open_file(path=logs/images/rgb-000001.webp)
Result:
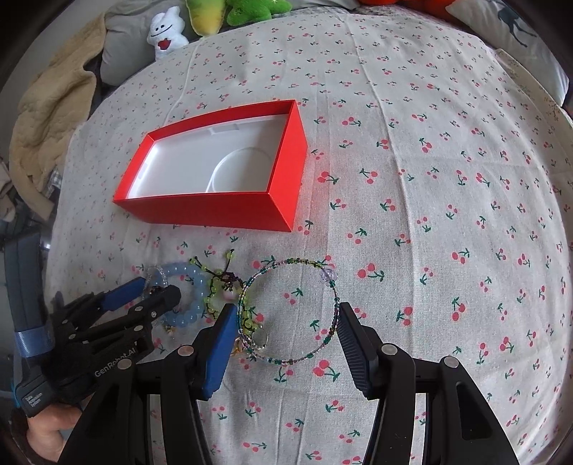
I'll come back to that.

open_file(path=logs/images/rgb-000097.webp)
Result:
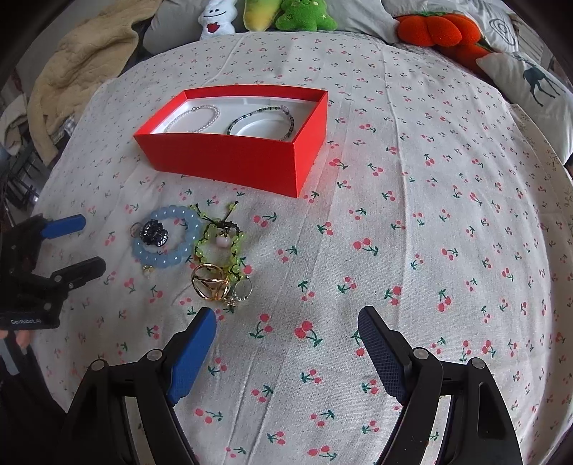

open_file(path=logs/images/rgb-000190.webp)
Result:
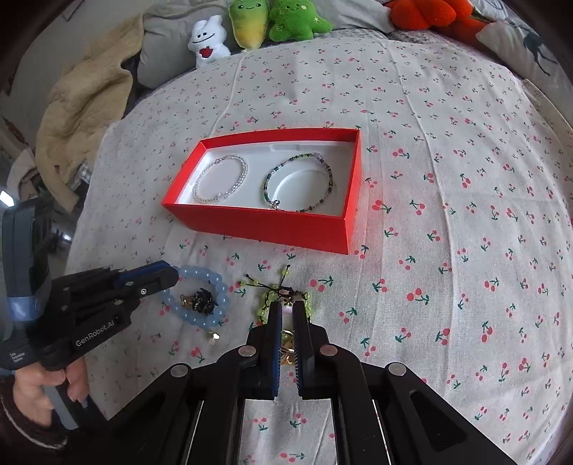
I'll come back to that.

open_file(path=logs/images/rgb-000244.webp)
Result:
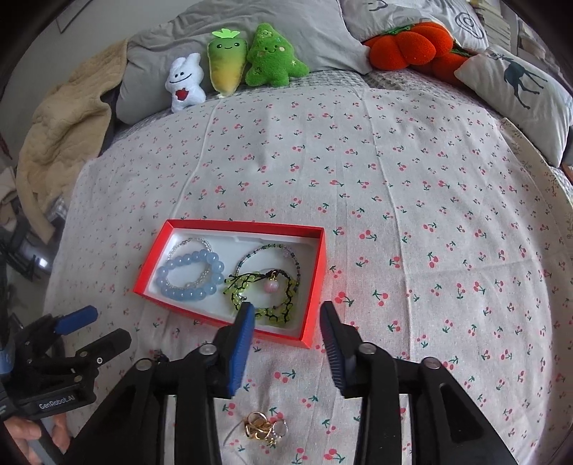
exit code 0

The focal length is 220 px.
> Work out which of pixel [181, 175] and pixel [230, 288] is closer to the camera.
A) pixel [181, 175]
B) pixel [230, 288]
B
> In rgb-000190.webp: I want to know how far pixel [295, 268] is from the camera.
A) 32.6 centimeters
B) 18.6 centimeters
B
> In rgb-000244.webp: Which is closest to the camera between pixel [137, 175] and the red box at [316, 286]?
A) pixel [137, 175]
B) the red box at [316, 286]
B
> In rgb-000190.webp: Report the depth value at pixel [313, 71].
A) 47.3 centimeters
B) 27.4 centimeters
B
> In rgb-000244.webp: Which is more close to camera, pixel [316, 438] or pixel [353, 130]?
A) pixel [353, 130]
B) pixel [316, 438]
B
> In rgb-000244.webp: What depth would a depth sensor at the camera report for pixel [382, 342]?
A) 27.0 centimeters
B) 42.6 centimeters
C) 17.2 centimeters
C
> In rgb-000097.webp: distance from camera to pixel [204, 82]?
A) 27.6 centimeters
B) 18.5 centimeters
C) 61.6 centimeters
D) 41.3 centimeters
A
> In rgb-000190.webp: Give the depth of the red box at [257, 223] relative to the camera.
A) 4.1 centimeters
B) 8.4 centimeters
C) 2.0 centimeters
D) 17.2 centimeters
D
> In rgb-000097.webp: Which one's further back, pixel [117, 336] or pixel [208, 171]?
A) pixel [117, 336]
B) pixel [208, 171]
B
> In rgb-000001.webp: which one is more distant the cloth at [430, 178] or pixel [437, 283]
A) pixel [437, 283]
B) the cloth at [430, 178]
B
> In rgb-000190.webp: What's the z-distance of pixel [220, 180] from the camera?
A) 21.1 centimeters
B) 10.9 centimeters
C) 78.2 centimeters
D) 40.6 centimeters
A
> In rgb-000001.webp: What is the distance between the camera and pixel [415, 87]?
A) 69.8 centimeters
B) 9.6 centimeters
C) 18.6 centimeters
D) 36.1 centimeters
C
